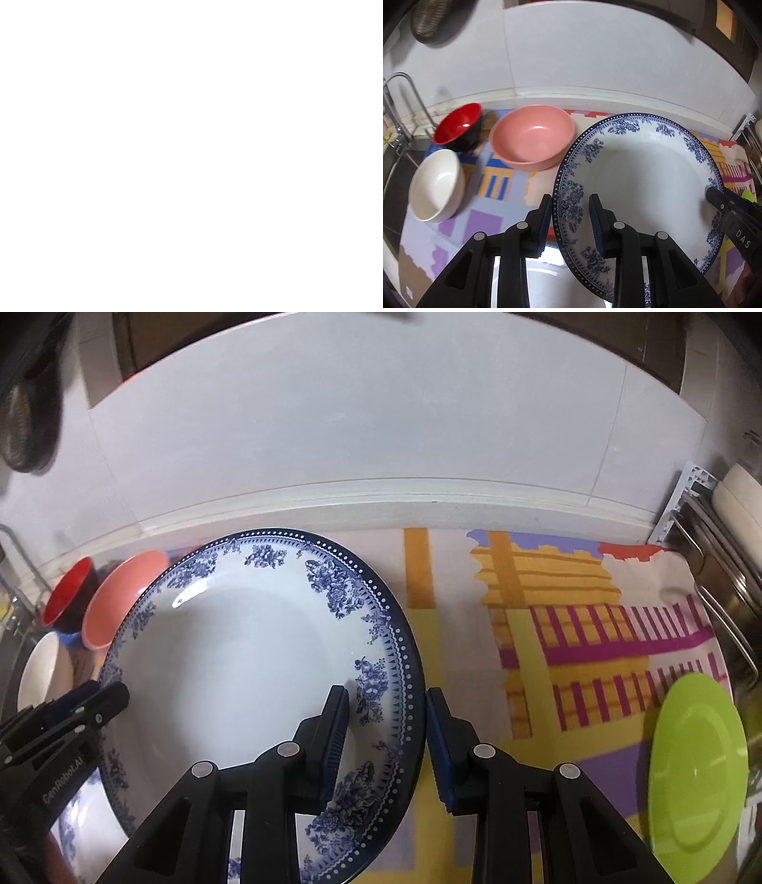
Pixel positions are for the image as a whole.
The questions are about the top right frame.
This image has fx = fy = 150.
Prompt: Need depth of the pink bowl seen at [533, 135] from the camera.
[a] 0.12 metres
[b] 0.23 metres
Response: b

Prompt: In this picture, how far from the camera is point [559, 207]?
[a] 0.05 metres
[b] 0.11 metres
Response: b

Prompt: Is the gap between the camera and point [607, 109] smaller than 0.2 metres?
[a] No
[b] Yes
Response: a

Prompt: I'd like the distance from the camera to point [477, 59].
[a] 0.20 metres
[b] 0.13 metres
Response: a

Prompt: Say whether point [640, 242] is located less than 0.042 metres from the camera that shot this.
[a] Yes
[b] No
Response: b

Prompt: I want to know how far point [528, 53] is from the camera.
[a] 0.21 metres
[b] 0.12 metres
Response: a

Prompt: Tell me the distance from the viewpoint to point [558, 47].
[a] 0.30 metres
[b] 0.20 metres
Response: b

